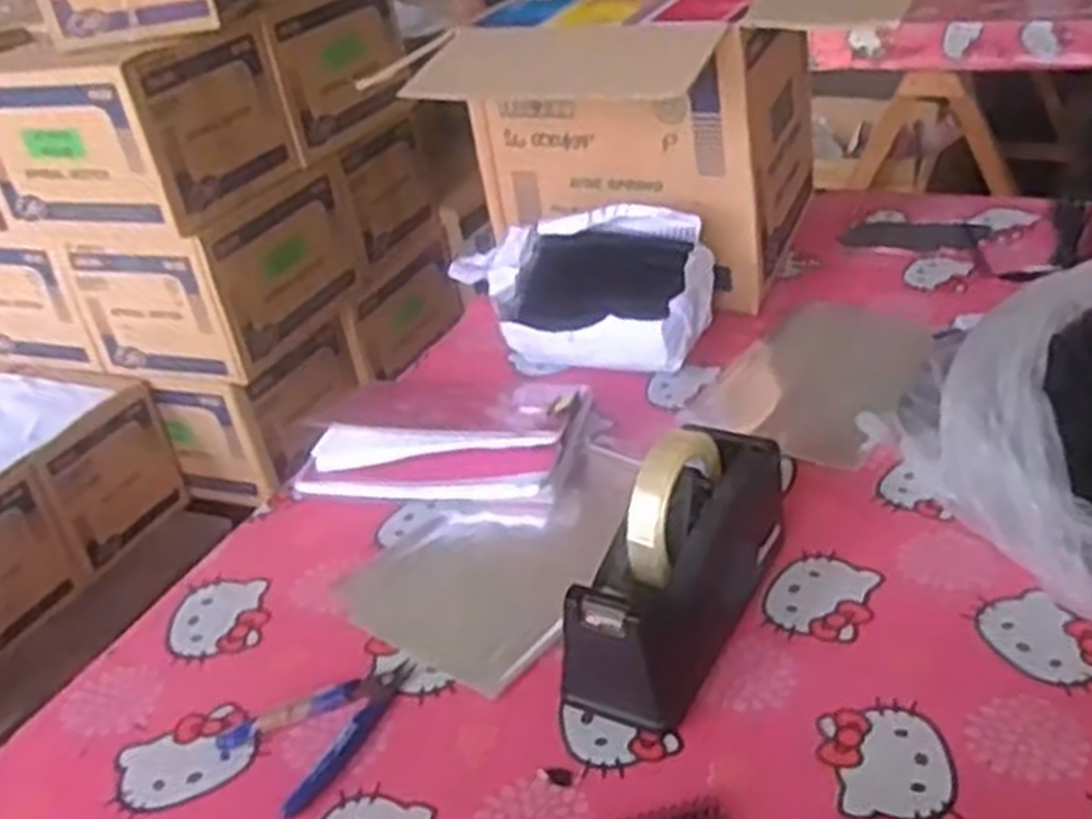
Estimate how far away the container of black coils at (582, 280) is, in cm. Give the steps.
Edges: (451, 277), (715, 277)
Actual size ≈ 25.0 cm
Size in pixels = 715 - 451 = 264 px
Focal length ≈ 1080 px
Depth = focal length × actual size / size in pixels = 1080 × 25.0 / 264 = 102.3 cm
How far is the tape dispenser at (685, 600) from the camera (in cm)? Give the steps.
Edges: (746, 436), (592, 714)
Actual size ≈ 20.6 cm
Size in pixels = √((746 - 592)² + (714 - 436)²) = 318 px
Depth = focal length × actual size / size in pixels = 1080 × 20.6 / 318 = 70.0 cm
